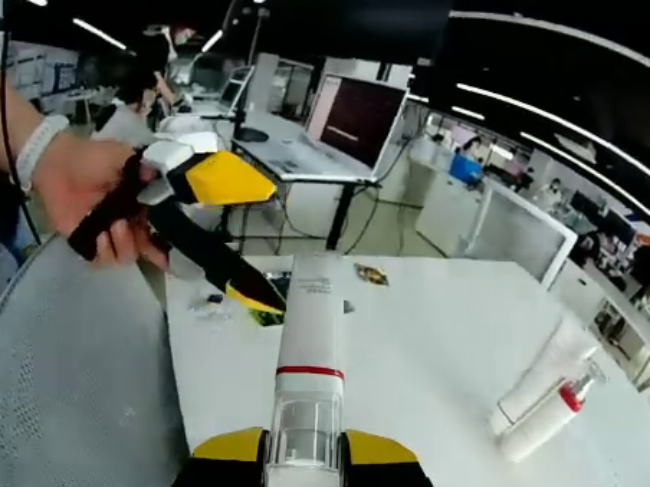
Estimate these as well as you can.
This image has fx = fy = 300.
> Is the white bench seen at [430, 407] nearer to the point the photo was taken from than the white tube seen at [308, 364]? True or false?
False.
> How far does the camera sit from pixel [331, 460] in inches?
Around 3.2 inches.
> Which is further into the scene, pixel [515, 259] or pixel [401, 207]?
Pixel [401, 207].
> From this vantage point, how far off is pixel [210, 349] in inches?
Around 12.4 inches.
